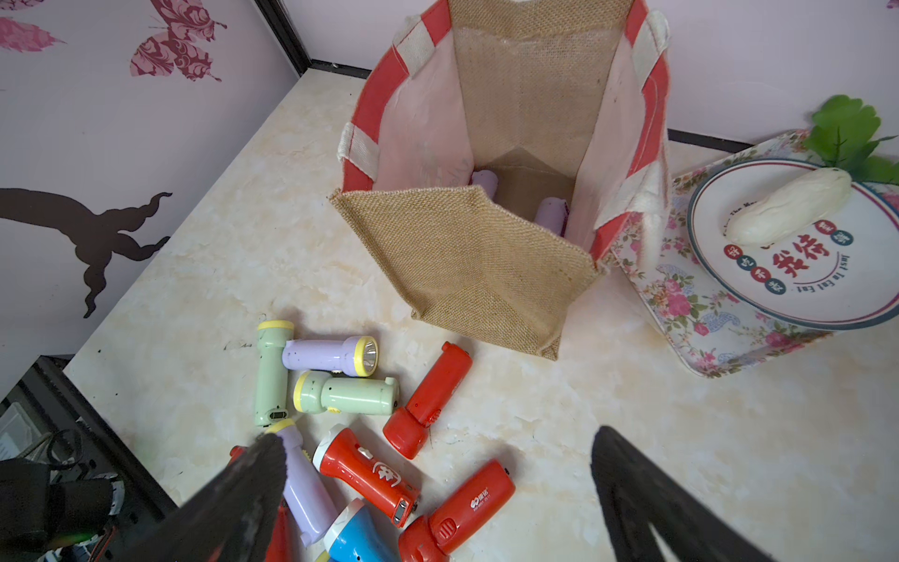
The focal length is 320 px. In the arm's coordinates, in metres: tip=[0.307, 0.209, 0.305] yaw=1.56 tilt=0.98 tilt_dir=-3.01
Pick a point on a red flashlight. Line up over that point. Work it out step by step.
Red flashlight: at (407, 426)
Spot straight below the gripper: (492, 455)
Gap right in the image ~ -0.087 m
Gap up in the image ~ 0.024 m
Image right, in the arm's axes = (cos(yaw), sin(yaw)) = (cos(1.56), sin(1.56)) = (0.011, 1.000)
Image up, in the arm's axes = (-sin(yaw), cos(yaw)) = (-1.000, 0.011)
Move = gap right * image right + gap up * image up = -0.087 * (0.011, 1.000) + 0.024 * (-1.000, 0.011) = (-0.025, -0.087) m
Goal = tip + move = (0.307, 0.209) + (-0.025, -0.087) = (0.282, 0.122) m
Distance to move = sqrt((-0.025)**2 + (-0.087)**2) = 0.091 m
Lined up already (within 0.02 m)? 0.091 >= 0.02, so no
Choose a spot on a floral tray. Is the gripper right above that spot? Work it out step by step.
Floral tray: at (722, 336)
Spot straight below the gripper: (492, 455)
Gap right in the image ~ 0.258 m
Gap up in the image ~ 0.109 m
Image right, in the arm's axes = (cos(yaw), sin(yaw)) = (cos(1.56), sin(1.56)) = (0.011, 1.000)
Image up, in the arm's axes = (-sin(yaw), cos(yaw)) = (-1.000, 0.011)
Move = gap right * image right + gap up * image up = 0.258 * (0.011, 1.000) + 0.109 * (-1.000, 0.011) = (-0.106, 0.259) m
Goal = tip + move = (0.307, 0.209) + (-0.106, 0.259) = (0.201, 0.468) m
Distance to move = sqrt((-0.106)**2 + 0.259**2) = 0.280 m
Lined up (within 0.02 m)? 0.280 >= 0.02, so no
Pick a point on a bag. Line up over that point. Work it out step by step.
Bag: at (526, 90)
Spot straight below the gripper: (492, 455)
Gap right in the image ~ 0.068 m
Gap up in the image ~ 0.319 m
Image right, in the arm's axes = (cos(yaw), sin(yaw)) = (cos(1.56), sin(1.56)) = (0.011, 1.000)
Image up, in the arm's axes = (-sin(yaw), cos(yaw)) = (-1.000, 0.011)
Move = gap right * image right + gap up * image up = 0.068 * (0.011, 1.000) + 0.319 * (-1.000, 0.011) = (-0.318, 0.072) m
Goal = tip + move = (0.307, 0.209) + (-0.318, 0.072) = (-0.011, 0.281) m
Distance to move = sqrt((-0.318)**2 + 0.072**2) = 0.326 m
Lined up already (within 0.02 m)? 0.326 >= 0.02, so no
